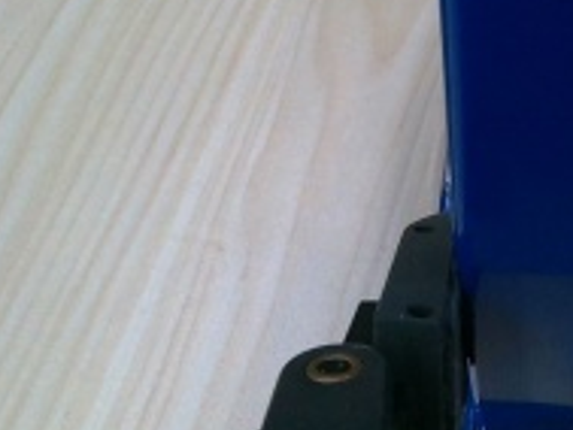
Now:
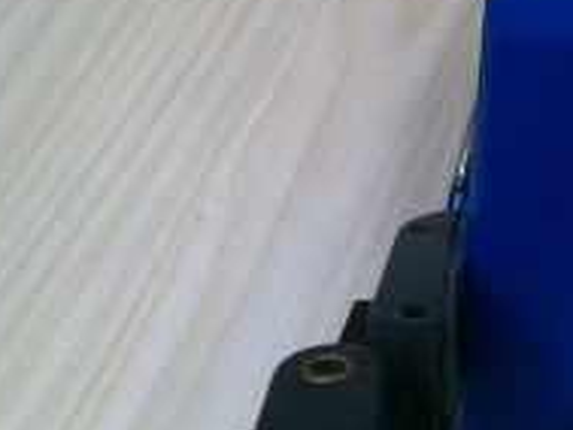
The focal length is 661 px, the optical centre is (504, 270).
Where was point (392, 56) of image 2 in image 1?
[371, 84]
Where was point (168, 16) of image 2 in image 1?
[162, 72]
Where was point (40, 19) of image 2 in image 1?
[46, 88]
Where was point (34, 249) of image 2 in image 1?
[76, 295]
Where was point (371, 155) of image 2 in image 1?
[365, 176]
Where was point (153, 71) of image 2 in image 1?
[157, 123]
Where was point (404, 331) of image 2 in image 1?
on the gripper
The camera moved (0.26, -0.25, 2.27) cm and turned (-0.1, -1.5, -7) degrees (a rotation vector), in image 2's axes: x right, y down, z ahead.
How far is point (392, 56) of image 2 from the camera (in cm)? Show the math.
Same point in image 1: (371, 84)
Lens distortion: small
Corrected for the turn = (371, 84) rotated by (0.1, 1.5, 7) degrees = (412, 70)
Shift in x = 412 - 392 = 20 px
Pixels from centre = 412 - 504 = -92 px
Depth = (focal length * move right - pixels from centre * move ahead) / shift = (661 * 0.26 - (-92) * 2.27) / 20 = (171.86 - (-208.84)) / 20 = 380.7 / 20 = 19.0 cm
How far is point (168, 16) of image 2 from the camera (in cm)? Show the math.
Same point in image 1: (162, 72)
Lens distortion: small
Corrected for the turn = (162, 72) rotated by (0.1, 1.5, 7) degrees = (210, 35)
Shift in x = 210 - 168 = 42 px
Pixels from centre = 210 - 504 = -294 px
Depth = (focal length * move right - pixels from centre * move ahead) / shift = (661 * 0.26 - (-294) * 2.27) / 42 = (171.86 - (-667.38)) / 42 = 839.24 / 42 = 20.0 cm
